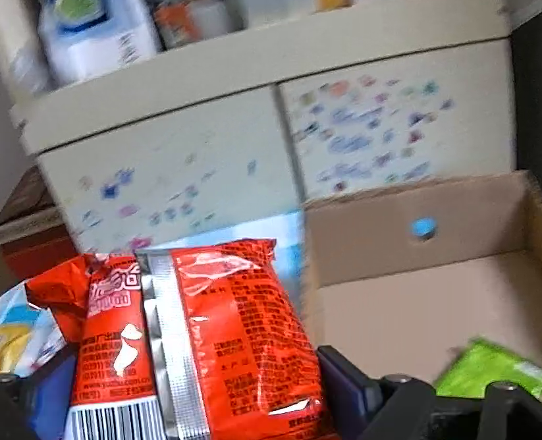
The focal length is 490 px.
lens-to-green packet @ (495, 368) distance = 0.263 metres
lens-to-point at (81, 379) distance = 0.108 metres
lens-to-red snack packet @ (205, 361) distance = 0.114 metres
lens-to-point at (32, 261) distance = 0.730 metres
lens-to-point at (50, 112) distance = 0.458 metres
lens-to-point at (463, 157) distance = 0.526 metres
depth at the point at (55, 247) = 0.727 metres
